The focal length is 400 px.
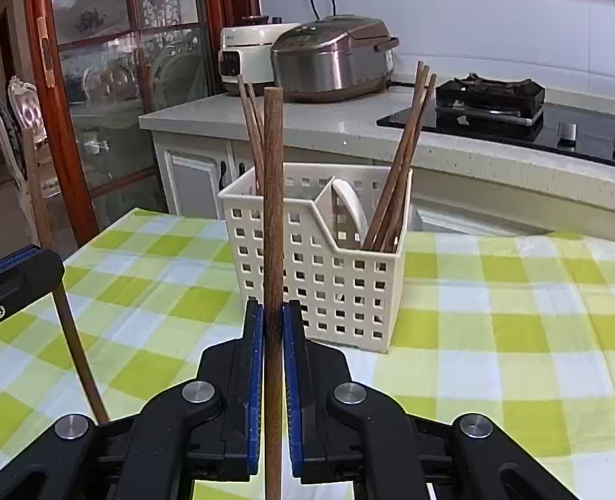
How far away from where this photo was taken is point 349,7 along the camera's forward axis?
1135mm

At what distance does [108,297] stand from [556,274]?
55.0 cm

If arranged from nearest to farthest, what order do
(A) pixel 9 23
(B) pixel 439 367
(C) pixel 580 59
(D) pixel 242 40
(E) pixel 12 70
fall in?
(B) pixel 439 367 < (C) pixel 580 59 < (D) pixel 242 40 < (A) pixel 9 23 < (E) pixel 12 70

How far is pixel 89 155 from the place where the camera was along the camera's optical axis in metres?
1.152

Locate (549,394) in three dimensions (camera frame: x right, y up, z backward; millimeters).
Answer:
(208, -126, -284)

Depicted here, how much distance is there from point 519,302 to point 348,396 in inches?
15.06

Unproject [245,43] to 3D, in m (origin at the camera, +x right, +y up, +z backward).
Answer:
(-0.176, 0.610, -1.074)

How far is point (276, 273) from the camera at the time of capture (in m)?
0.122

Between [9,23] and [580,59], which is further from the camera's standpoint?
[9,23]

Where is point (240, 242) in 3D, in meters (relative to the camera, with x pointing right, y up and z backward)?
(-0.057, 0.006, -0.340)

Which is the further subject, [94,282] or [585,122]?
[585,122]

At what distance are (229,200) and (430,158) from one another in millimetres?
383

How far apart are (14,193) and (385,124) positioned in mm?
4029

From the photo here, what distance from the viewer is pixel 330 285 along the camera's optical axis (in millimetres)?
332

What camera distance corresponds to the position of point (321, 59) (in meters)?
0.883

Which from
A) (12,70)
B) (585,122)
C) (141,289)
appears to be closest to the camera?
(141,289)

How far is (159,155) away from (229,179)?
1.115 ft

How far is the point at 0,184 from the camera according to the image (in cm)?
359.2

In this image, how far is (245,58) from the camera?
1.081 m

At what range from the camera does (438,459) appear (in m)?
0.069

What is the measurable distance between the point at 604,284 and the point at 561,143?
0.862 ft

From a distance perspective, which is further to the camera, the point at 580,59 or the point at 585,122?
the point at 580,59

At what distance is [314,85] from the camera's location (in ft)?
3.027
